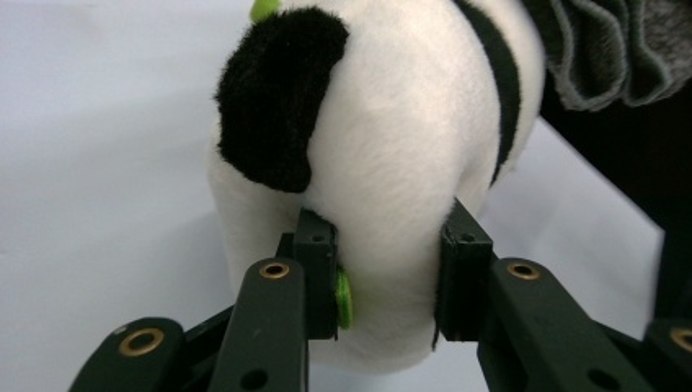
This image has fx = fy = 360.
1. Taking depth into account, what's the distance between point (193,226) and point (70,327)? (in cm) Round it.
7 cm or so.
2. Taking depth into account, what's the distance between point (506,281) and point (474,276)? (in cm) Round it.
1 cm or so.
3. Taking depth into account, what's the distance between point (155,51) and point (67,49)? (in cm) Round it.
5 cm or so.
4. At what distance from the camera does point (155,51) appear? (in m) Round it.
The camera is 0.24 m from point (155,51).
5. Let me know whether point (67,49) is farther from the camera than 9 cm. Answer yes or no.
yes
